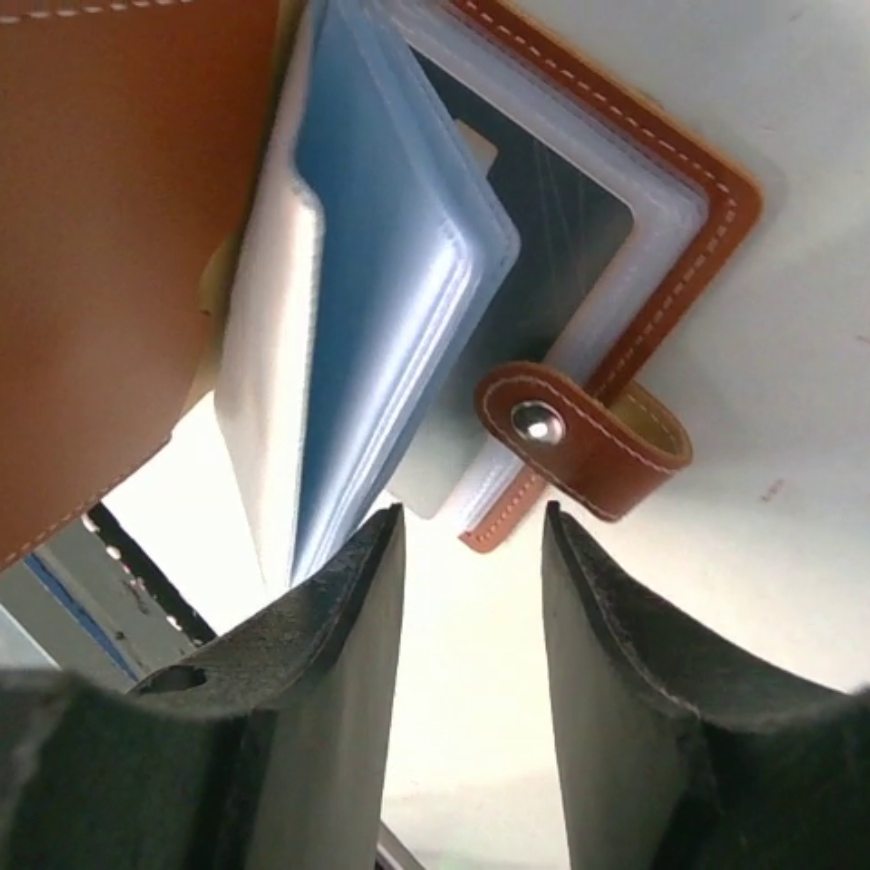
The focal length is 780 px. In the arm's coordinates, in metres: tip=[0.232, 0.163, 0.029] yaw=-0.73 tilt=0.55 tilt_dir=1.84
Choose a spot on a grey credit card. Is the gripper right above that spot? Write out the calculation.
Grey credit card: pixel (571, 218)
Going straight down, the gripper lands at: (503, 483)
Offset right in the picture ~ 0.013 m
Offset up in the picture ~ 0.060 m
Picture right, in the arm's axes = (cos(yaw), sin(yaw)) = (cos(-0.73), sin(-0.73)) = (0.745, -0.667)
Picture up, in the arm's axes = (-sin(yaw), cos(yaw)) = (0.667, 0.745)
Move = offset right * picture right + offset up * picture up = 0.013 * (0.745, -0.667) + 0.060 * (0.667, 0.745) = (0.050, 0.036) m
New position = tip + move = (0.232, 0.163) + (0.050, 0.036) = (0.282, 0.199) m
Length of the move = sqrt(0.050**2 + 0.036**2) = 0.062 m
Lined up (within 0.02 m)? 0.062 >= 0.02, so no
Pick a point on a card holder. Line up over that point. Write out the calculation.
Card holder: pixel (42, 180)
Going straight down, the gripper lands at: (503, 483)
Offset right in the picture ~ -0.034 m
Offset up in the picture ~ 0.071 m
Picture right, in the arm's axes = (cos(yaw), sin(yaw)) = (cos(-0.73), sin(-0.73)) = (0.745, -0.667)
Picture up, in the arm's axes = (-sin(yaw), cos(yaw)) = (0.667, 0.745)
Move = offset right * picture right + offset up * picture up = -0.034 * (0.745, -0.667) + 0.071 * (0.667, 0.745) = (0.022, 0.076) m
New position = tip + move = (0.232, 0.163) + (0.022, 0.076) = (0.254, 0.239) m
Length of the move = sqrt(0.022**2 + 0.076**2) = 0.079 m
Already lined up (within 0.02 m)? 0.079 >= 0.02, so no
